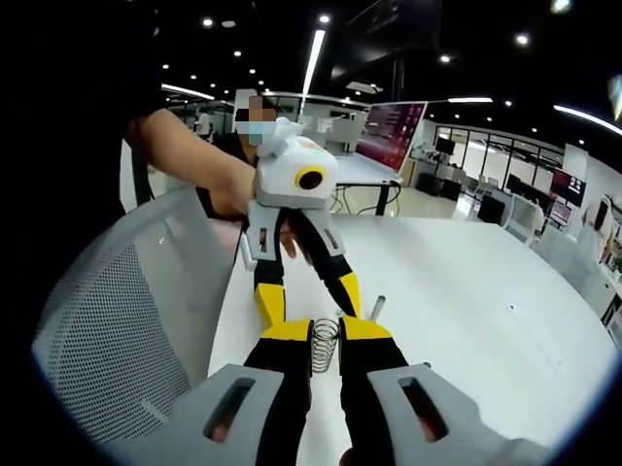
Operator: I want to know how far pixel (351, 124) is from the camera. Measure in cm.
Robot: It's about 538.0cm away.
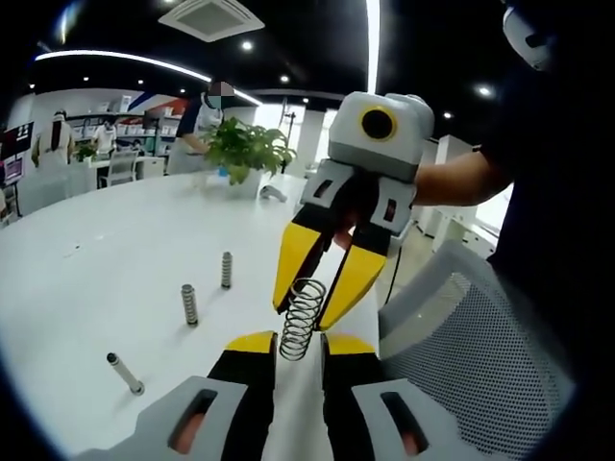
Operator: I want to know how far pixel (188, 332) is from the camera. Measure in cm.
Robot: It's about 19.0cm away.
